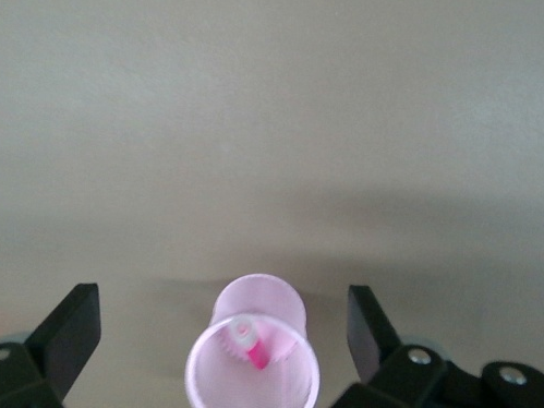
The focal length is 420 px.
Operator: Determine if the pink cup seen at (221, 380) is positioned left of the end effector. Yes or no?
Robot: yes
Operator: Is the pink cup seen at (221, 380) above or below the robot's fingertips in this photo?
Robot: below
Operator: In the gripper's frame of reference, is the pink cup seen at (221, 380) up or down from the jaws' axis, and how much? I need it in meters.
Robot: down by 0.136
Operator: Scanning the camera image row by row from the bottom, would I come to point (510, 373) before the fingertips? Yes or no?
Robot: yes
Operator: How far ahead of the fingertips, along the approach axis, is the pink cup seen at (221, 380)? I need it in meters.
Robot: 0.160
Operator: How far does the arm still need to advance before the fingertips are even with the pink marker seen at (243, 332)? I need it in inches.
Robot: 7.4
